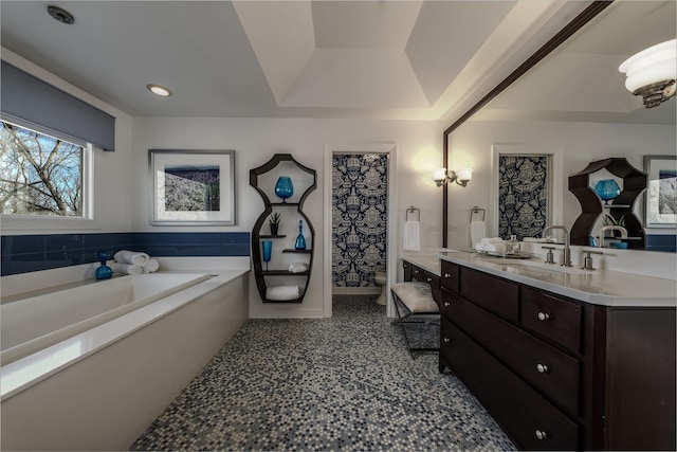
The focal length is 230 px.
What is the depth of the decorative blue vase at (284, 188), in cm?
248.0
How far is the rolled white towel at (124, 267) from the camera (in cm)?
220.3
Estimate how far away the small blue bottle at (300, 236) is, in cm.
253.9
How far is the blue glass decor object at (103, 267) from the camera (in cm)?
202.9
